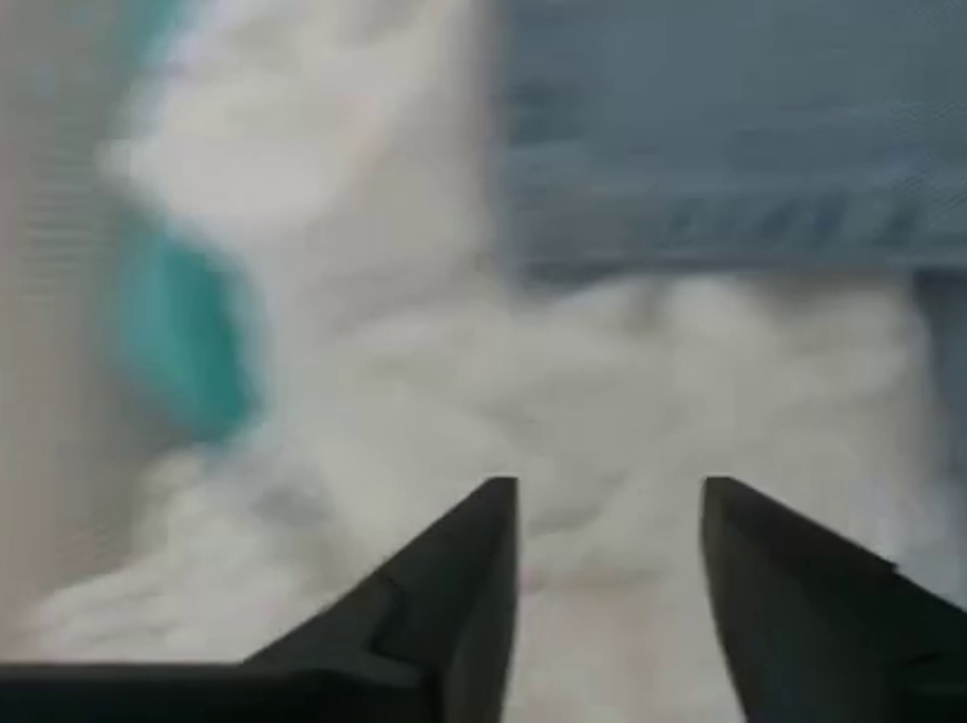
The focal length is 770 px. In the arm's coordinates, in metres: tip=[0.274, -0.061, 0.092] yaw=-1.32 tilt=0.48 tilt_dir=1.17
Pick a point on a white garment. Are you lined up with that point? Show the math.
White garment: pixel (618, 388)
Spot straight below the gripper: (676, 476)
Offset right in the picture ≈ -0.010 m
Offset up in the picture ≈ 0.016 m
Picture right, in the arm's axes = (cos(yaw), sin(yaw)) = (cos(-1.32), sin(-1.32)) = (0.248, -0.969)
Picture up, in the arm's axes = (-sin(yaw), cos(yaw)) = (0.969, 0.248)
Move = offset right × picture right + offset up × picture up = -0.010 × (0.248, -0.969) + 0.016 × (0.969, 0.248) = (0.013, 0.014) m
Goal = tip + move = (0.274, -0.061) + (0.013, 0.014) = (0.287, -0.047) m
Distance to move = √(0.013² + 0.014²) = 0.019 m
Lined up (within 0.02 m)? 0.019 < 0.02, so yes
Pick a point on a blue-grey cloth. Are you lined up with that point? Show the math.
Blue-grey cloth: pixel (906, 107)
Spot straight below the gripper: (676, 476)
Offset right in the picture ≈ 0.037 m
Offset up in the picture ≈ 0.061 m
Picture right, in the arm's axes = (cos(yaw), sin(yaw)) = (cos(-1.32), sin(-1.32)) = (0.248, -0.969)
Picture up, in the arm's axes = (-sin(yaw), cos(yaw)) = (0.969, 0.248)
Move = offset right × picture right + offset up × picture up = 0.037 × (0.248, -0.969) + 0.061 × (0.969, 0.248) = (0.068, -0.021) m
Goal = tip + move = (0.274, -0.061) + (0.068, -0.021) = (0.342, -0.082) m
Distance to move = √(0.068² + (-0.021)²) = 0.071 m
Lined up (within 0.02 m)? 0.071 ≥ 0.02, so no
